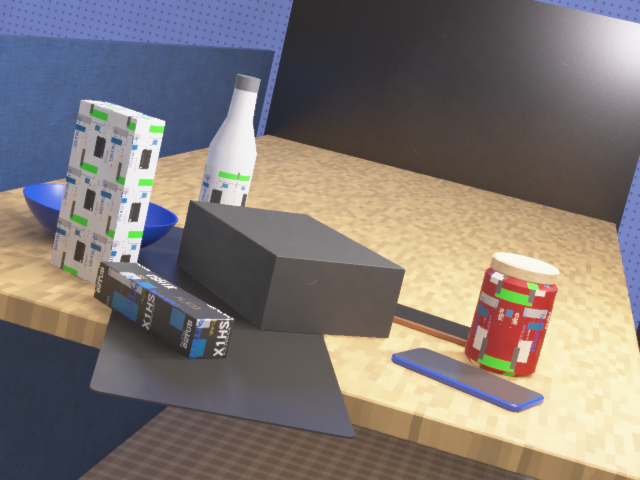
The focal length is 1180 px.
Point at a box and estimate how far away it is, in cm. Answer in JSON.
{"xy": [289, 271], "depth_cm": 122.3}
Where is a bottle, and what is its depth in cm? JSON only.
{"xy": [233, 149], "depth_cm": 146.5}
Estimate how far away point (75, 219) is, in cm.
126.9
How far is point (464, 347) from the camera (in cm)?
135.6
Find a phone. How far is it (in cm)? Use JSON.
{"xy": [431, 324], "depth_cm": 139.2}
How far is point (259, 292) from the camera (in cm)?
123.5
